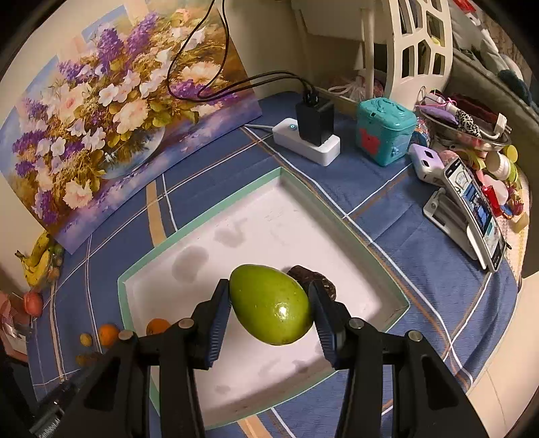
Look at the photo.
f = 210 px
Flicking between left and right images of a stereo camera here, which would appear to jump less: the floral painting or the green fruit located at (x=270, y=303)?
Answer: the floral painting
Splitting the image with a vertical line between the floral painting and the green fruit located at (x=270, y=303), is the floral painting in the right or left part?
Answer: left
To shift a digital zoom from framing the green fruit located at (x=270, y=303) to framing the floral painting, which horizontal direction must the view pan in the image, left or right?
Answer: left
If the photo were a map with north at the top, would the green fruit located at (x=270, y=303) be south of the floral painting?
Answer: yes
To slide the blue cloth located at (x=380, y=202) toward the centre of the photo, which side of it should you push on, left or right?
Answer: right
